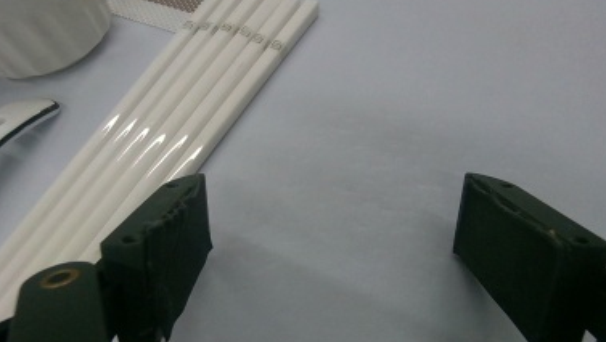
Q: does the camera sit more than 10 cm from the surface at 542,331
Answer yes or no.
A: No
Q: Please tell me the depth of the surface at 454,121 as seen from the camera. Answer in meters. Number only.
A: 0.128
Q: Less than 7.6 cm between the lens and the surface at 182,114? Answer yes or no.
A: No
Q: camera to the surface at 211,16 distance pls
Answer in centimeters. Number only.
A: 15.3
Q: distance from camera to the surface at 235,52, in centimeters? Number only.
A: 14.3
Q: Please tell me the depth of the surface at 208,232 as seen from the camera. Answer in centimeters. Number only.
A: 10.1
